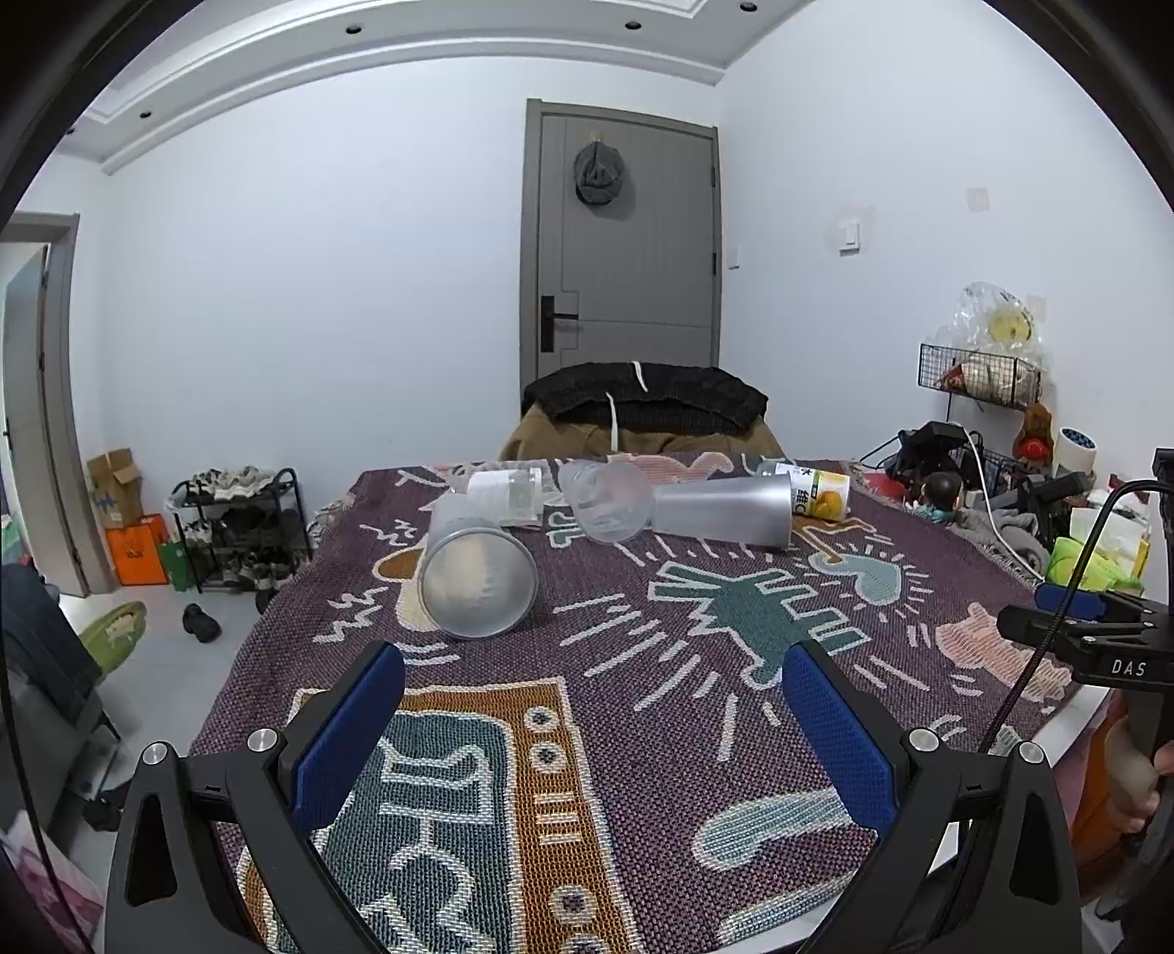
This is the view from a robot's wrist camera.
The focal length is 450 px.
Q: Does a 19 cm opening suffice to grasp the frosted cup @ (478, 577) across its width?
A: Yes
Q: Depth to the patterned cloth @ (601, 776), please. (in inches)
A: 8.3 in
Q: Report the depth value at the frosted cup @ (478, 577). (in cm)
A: 31.1 cm
